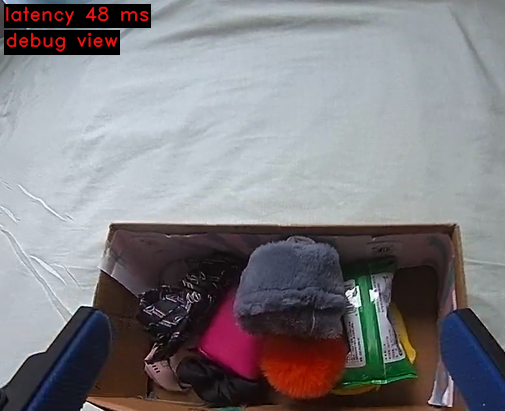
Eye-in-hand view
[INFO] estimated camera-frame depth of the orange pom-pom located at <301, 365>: 11.4 inches
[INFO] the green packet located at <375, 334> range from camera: 11.5 inches
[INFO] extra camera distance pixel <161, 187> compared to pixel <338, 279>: 7.4 inches
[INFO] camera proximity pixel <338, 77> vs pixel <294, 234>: pixel <294, 234>
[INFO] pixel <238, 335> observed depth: 13.7 inches
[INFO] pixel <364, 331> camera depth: 11.7 inches
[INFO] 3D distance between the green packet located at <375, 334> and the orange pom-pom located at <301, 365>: 2.5 inches
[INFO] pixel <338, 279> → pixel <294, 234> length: 2.0 inches
